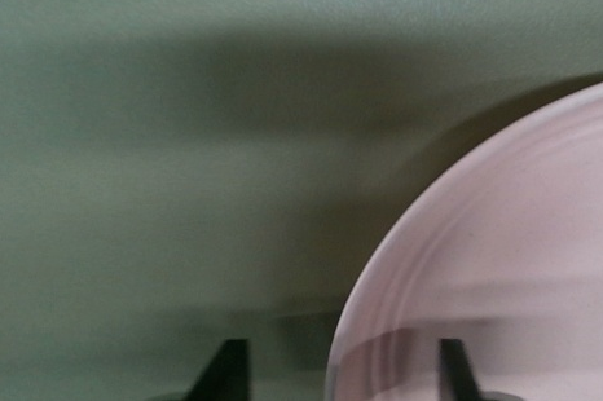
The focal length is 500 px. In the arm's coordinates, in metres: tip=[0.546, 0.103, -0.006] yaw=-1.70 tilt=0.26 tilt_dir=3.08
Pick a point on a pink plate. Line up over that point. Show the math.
Pink plate: at (598, 251)
Going straight down, the gripper lands at: (342, 363)
Error right in the picture ≈ 0.081 m
Error up in the picture ≈ 0.038 m
Picture right, in the arm's axes = (cos(yaw), sin(yaw)) = (cos(-1.70), sin(-1.70)) = (-0.129, -0.992)
Picture up, in the arm's axes = (-sin(yaw), cos(yaw)) = (0.992, -0.129)
Move = error right × picture right + error up × picture up = 0.081 × (-0.129, -0.992) + 0.038 × (0.992, -0.129) = (0.027, -0.085) m
Target = tip + move = (0.546, 0.103) + (0.027, -0.085) = (0.573, 0.018) m
Distance to move = √(0.027² + (-0.085)²) = 0.089 m
Lined up before the move (within 0.02 m)? 0.089 ≥ 0.02, so no
